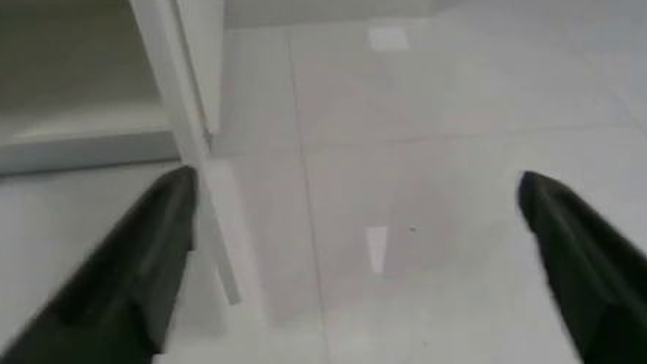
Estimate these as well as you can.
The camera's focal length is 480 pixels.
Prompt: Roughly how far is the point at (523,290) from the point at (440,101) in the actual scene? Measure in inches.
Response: Looks like 20.0 inches.

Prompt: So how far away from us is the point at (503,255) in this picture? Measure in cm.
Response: 85.6 centimetres or so.

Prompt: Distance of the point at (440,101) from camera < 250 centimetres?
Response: yes

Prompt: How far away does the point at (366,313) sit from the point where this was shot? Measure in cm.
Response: I'd say 78.0 centimetres.

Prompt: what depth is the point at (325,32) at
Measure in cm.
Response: About 133.6 centimetres.

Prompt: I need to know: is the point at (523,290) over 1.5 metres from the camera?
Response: no

